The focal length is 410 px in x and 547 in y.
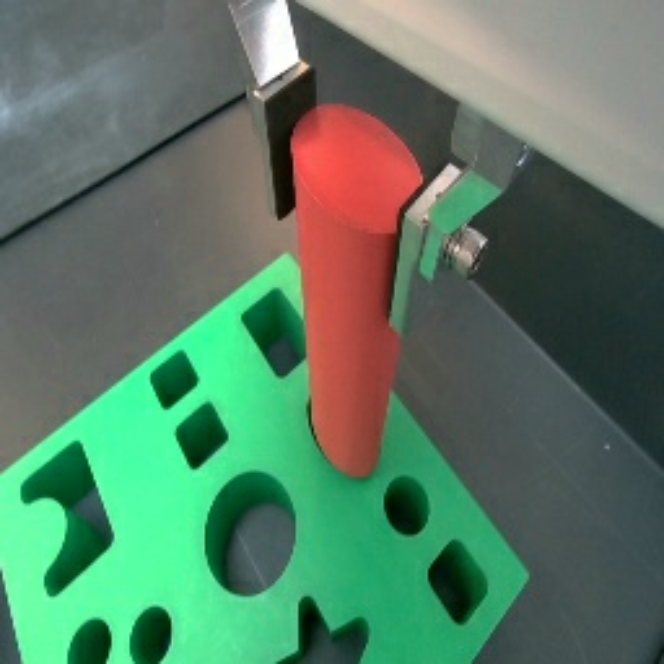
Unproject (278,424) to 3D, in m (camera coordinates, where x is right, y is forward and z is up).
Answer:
(-0.030, 0.262, -0.045)

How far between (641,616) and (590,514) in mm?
49

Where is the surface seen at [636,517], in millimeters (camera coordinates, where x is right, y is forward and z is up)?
(218, 281, -98)

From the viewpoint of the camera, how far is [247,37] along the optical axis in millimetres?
125

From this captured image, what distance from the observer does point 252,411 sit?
10.47 inches

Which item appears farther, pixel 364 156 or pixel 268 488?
pixel 268 488

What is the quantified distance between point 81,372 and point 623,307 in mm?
418

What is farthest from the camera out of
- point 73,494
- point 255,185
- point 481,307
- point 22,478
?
point 255,185

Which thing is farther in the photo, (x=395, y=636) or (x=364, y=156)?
(x=395, y=636)

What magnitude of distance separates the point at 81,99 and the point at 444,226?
1.511 feet

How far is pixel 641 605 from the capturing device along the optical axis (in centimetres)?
25.8

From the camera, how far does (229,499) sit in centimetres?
25.7

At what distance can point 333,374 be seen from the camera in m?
0.17

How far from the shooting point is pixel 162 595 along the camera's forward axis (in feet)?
0.72

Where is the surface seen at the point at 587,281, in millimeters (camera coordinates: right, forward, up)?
(190, 291, 27)

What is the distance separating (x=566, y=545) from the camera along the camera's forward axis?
0.27 metres

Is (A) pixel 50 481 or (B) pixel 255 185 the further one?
(B) pixel 255 185

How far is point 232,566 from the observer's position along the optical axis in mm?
269

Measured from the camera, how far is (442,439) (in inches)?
12.09

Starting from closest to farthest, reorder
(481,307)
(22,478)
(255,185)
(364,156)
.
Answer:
(364,156) < (22,478) < (481,307) < (255,185)

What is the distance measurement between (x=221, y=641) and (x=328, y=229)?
177mm

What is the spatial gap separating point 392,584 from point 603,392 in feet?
0.69

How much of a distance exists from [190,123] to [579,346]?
0.44 metres
